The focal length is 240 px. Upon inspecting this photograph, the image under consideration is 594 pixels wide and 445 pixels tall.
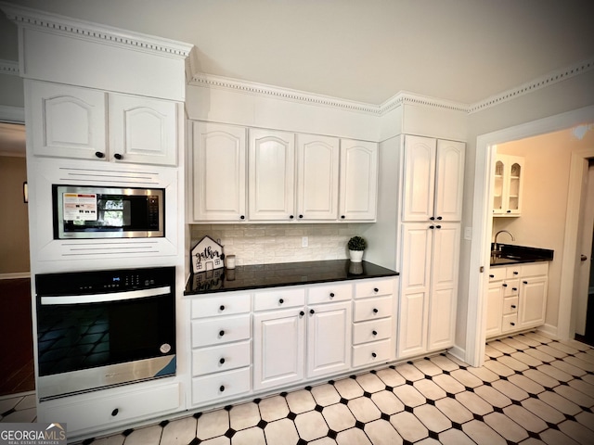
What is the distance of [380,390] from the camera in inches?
80.2

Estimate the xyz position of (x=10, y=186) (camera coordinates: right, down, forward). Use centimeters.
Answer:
(-571, -71, 469)

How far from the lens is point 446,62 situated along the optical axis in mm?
1727

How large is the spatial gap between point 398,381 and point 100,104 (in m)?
3.16

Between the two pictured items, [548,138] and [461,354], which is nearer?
[461,354]

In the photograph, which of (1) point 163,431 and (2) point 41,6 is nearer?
(2) point 41,6

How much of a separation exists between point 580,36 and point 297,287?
2.46 meters

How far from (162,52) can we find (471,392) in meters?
3.56

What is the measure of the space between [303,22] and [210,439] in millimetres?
2698

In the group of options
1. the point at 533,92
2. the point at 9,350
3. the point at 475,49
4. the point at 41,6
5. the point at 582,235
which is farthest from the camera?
the point at 582,235

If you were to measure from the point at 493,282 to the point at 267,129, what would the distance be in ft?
9.98

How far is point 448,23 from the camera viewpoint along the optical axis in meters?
1.37

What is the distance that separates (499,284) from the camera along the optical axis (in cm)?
278

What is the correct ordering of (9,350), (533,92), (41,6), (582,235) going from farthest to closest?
(582,235)
(9,350)
(533,92)
(41,6)

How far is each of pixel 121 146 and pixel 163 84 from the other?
50cm

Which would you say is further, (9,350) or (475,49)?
(9,350)

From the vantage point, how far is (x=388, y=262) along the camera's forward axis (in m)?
2.38

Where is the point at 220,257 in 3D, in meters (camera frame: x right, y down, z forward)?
(-0.75, 0.34, 2.29)

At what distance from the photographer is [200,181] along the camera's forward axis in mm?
1961

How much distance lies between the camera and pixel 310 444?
1.54m

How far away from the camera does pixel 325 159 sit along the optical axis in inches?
91.9

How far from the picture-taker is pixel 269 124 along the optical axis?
213 cm

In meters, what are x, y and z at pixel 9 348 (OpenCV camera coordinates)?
(-3.04, 1.33, 2.49)
